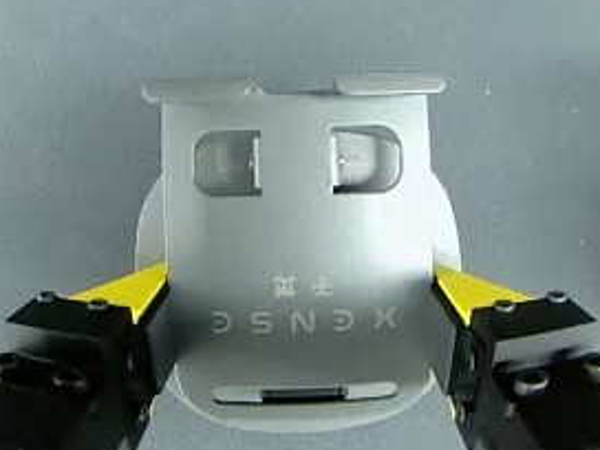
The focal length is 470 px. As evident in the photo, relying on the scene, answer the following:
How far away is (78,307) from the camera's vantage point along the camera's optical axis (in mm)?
86

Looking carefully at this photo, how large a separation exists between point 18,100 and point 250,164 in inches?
6.98

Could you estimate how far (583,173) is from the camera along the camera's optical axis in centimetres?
20.7

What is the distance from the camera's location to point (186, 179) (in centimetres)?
10.1

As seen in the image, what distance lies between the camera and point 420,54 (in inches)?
8.04

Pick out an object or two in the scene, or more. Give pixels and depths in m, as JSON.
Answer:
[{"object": "grey metal phone stand", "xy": [294, 223], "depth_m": 0.101}]

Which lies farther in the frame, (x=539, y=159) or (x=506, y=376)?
(x=539, y=159)

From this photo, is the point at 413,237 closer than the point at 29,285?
Yes

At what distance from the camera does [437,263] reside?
11.2cm

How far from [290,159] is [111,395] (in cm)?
6.1

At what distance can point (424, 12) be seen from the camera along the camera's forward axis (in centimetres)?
20.3

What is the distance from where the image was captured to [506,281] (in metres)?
0.211

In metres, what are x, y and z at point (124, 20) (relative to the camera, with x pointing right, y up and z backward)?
(-0.089, 0.098, -0.205)

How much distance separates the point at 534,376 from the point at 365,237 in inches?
1.89

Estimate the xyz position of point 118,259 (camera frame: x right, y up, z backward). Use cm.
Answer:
(-8.6, -2.0, -21.2)

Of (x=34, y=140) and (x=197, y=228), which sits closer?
(x=197, y=228)

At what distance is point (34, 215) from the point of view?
21.2 centimetres

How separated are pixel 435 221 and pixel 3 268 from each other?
217 mm
